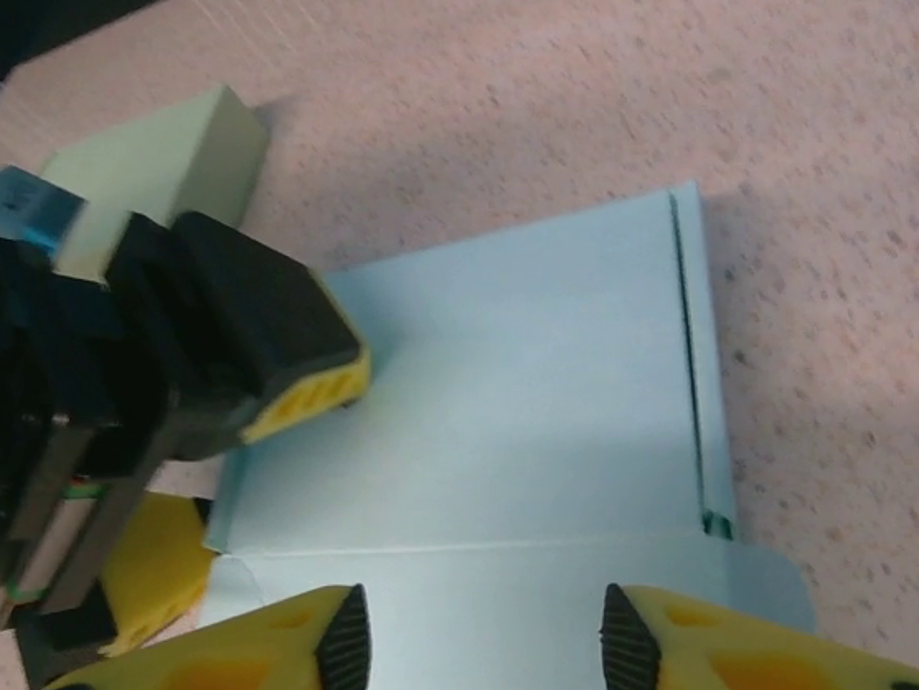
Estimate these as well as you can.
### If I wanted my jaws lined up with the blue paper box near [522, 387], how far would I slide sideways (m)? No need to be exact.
right by 0.01 m

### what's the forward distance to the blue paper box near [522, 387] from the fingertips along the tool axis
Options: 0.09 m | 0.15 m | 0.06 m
0.09 m

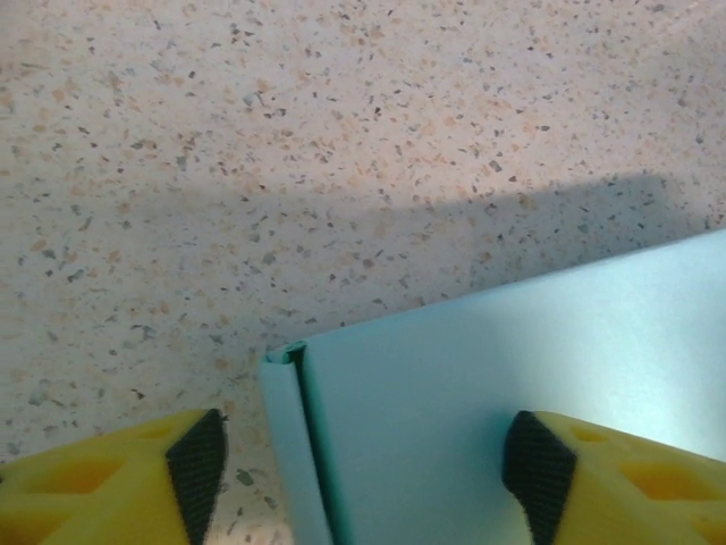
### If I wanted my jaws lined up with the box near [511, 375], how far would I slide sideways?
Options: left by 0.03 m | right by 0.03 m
right by 0.03 m

